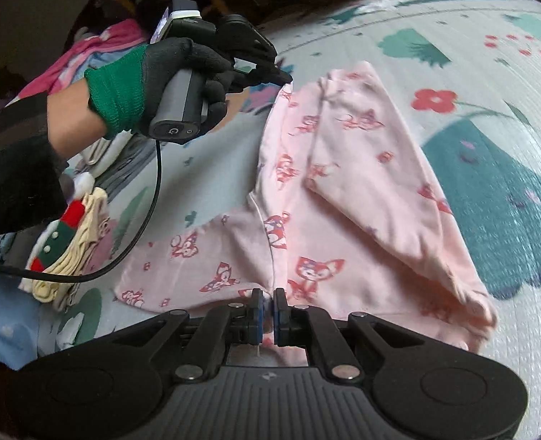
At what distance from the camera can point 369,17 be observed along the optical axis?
0.50 metres

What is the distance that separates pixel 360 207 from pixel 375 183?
0.03m

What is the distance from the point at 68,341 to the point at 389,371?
44.5 centimetres

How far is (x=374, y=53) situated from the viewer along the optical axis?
362 mm

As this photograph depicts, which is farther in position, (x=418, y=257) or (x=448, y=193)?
(x=448, y=193)

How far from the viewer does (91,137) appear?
0.565ft

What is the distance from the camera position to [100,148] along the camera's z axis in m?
0.45

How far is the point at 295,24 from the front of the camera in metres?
0.74

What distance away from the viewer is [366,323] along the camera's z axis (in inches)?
3.19

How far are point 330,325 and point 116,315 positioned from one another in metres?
0.31

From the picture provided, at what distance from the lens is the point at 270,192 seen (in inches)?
9.32

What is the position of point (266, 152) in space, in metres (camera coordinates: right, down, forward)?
(-0.004, -0.070, 0.272)

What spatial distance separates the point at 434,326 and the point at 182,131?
0.756ft

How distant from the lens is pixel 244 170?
320mm

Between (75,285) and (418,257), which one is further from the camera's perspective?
(75,285)

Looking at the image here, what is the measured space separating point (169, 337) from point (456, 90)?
1.141 ft

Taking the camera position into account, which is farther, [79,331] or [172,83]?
[79,331]

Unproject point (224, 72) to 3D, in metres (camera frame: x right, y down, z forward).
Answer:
(-0.045, -0.146, 0.231)

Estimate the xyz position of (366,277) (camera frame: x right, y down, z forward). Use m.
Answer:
(0.064, 0.038, 0.167)

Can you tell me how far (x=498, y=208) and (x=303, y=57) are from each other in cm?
48.7

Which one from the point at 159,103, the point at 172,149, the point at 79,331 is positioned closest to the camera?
the point at 159,103

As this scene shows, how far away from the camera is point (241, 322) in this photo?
0.10 m

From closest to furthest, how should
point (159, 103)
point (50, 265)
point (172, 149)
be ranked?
point (159, 103) → point (50, 265) → point (172, 149)
